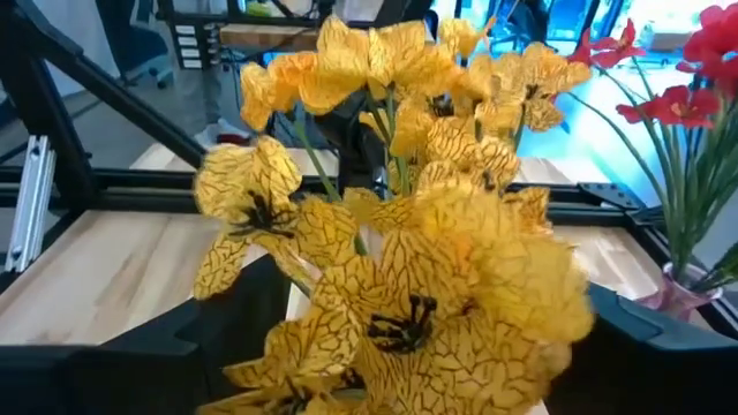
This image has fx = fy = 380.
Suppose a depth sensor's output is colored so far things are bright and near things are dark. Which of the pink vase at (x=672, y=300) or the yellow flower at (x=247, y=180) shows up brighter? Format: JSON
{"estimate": "the pink vase"}
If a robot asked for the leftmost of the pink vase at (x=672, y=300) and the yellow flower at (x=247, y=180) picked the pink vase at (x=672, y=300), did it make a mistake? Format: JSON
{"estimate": "yes"}
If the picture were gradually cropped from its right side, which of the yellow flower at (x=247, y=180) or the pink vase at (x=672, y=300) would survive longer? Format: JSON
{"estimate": "the yellow flower"}
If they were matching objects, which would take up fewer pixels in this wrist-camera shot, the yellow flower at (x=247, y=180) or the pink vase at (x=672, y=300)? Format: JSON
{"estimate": "the pink vase"}
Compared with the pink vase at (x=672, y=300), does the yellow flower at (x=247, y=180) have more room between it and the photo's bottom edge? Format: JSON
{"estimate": "yes"}
